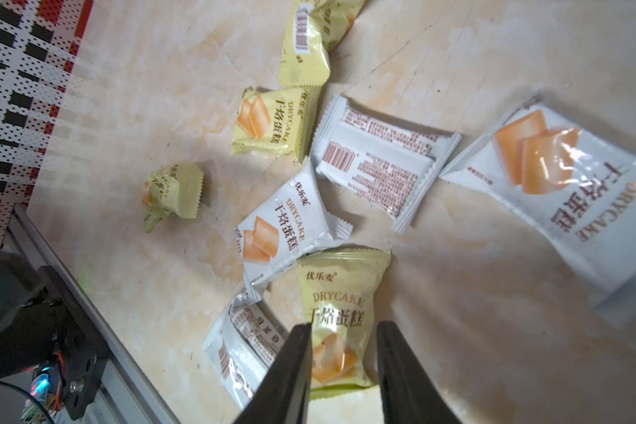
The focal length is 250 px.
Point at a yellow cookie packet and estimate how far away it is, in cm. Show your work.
Location: (325, 6)
Edge pixels: (290, 17), (338, 41)
Size in pixels = √((338 - 290)² + (41 - 17)²) = 54 px
Real size ≈ 3.3 cm
Distance from the camera = focal length × real size / size in pixels = 250 × 3.3 / 54 = 15.3 cm
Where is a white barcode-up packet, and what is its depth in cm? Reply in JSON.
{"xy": [384, 161], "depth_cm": 13.6}
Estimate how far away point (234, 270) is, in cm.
19.2
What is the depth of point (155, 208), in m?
0.208
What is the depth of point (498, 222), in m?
0.122
